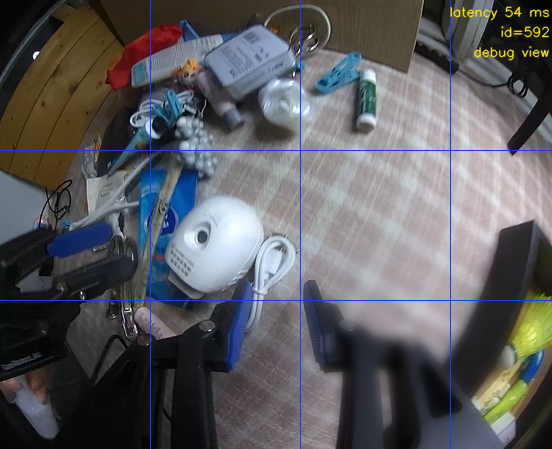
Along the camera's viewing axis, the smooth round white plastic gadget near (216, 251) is 12.7cm out.
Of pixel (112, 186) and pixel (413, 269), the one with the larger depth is pixel (112, 186).
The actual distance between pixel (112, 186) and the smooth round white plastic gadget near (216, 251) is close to 20.8cm.
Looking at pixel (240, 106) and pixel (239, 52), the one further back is pixel (240, 106).
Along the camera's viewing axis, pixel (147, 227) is 17.9cm out.
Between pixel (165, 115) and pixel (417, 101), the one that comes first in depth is pixel (417, 101).
